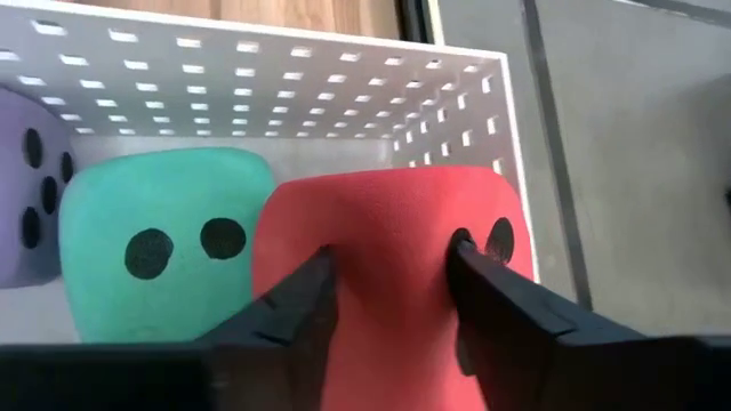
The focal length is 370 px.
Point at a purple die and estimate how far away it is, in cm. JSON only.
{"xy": [23, 206], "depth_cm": 13.8}
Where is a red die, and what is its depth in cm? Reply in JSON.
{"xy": [388, 241], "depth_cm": 9.3}
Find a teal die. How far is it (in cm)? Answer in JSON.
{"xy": [161, 251], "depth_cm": 14.0}
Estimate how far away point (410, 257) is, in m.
0.092
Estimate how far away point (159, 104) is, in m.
0.176
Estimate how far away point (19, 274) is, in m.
0.139
